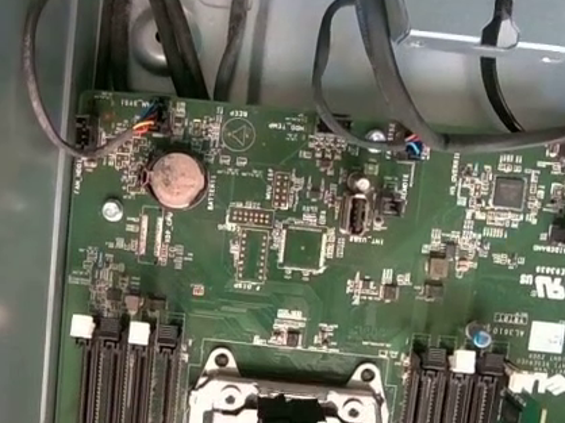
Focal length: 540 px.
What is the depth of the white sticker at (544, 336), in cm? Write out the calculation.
True size: about 1.3 cm
Edge pixels: (531, 335), (564, 339)
Apparent size = sqrt((564 - 531)^2 + (339 - 335)^2) = 33 px
Distance = focal length * true size / apparent size = 540 * 1.3 / 33 = 21.3 cm
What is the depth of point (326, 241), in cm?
20.0
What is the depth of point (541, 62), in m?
0.21
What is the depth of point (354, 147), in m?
0.20
